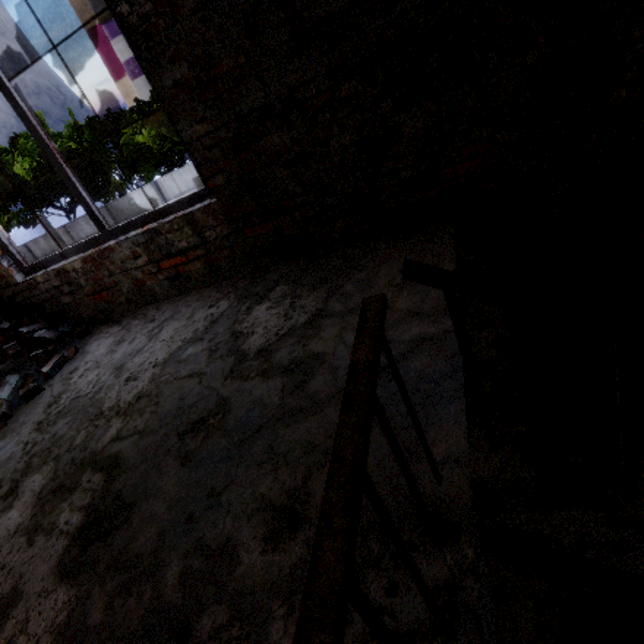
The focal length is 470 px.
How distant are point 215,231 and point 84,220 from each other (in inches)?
822

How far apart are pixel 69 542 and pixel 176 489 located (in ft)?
2.11

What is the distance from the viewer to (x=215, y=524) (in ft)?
6.47

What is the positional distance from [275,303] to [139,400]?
1215 millimetres

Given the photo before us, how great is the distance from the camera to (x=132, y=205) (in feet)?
68.4

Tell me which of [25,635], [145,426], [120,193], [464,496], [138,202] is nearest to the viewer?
[464,496]

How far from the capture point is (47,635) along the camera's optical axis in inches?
70.7

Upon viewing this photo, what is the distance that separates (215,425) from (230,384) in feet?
1.16

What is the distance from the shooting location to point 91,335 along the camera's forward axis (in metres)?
4.65

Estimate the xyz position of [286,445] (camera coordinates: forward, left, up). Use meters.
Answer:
(2.22, 0.18, -0.60)

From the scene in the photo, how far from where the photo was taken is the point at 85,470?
2.70 m

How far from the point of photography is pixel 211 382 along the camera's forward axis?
297 cm

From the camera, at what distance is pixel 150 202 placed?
20.6 m

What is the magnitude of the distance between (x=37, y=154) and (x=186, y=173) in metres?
12.5

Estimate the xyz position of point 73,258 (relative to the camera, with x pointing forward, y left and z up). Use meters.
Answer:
(4.55, 2.50, 0.64)

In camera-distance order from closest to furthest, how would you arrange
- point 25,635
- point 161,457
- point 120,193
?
1. point 25,635
2. point 161,457
3. point 120,193

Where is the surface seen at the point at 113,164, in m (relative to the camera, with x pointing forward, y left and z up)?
(26.53, 11.95, 8.90)

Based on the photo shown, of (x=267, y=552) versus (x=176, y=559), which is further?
(x=176, y=559)

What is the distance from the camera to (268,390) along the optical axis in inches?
105

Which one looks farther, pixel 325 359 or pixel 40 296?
pixel 40 296

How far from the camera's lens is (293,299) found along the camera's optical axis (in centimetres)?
348

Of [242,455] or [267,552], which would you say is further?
[242,455]

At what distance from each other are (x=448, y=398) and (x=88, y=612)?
5.96 ft
